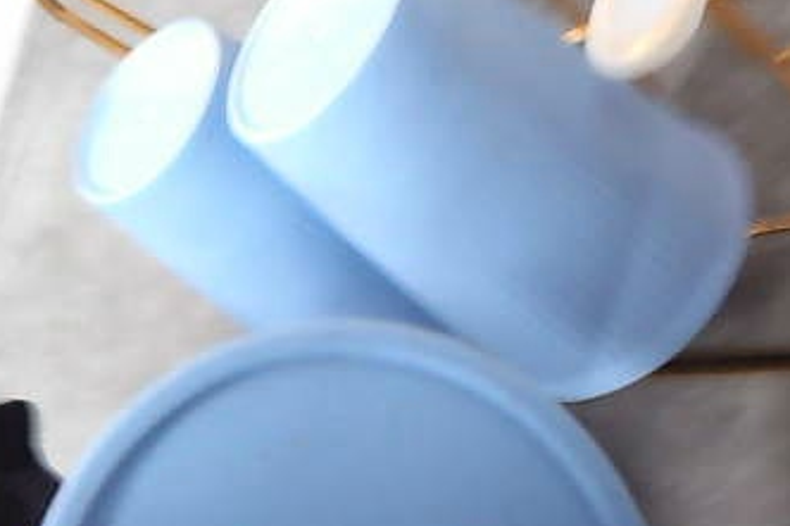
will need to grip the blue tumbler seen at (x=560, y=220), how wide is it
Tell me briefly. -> The breadth of the blue tumbler seen at (x=560, y=220) is about 0.065m.
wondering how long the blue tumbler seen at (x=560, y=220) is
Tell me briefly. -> A ruler laid along the blue tumbler seen at (x=560, y=220) would read about 0.125m.
